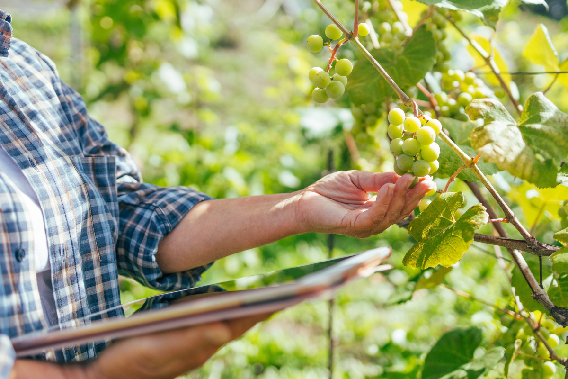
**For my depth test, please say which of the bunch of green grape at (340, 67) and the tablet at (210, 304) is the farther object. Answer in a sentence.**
Out of the bunch of green grape at (340, 67) and the tablet at (210, 304), the one further from the camera is the bunch of green grape.

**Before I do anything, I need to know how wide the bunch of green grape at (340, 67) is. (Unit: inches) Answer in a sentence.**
The estimated width of the bunch of green grape at (340, 67) is 1.9 in.

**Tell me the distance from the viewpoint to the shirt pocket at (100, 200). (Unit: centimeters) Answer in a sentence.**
Along the camera's viewing axis, the shirt pocket at (100, 200) is 55.6 cm out.

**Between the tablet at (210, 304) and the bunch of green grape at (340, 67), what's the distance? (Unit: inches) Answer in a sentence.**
A straight line from the tablet at (210, 304) to the bunch of green grape at (340, 67) would be 10.8 in long.

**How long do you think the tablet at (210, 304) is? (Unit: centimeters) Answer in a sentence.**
Measured end to end, the tablet at (210, 304) is approximately 27.2 cm.

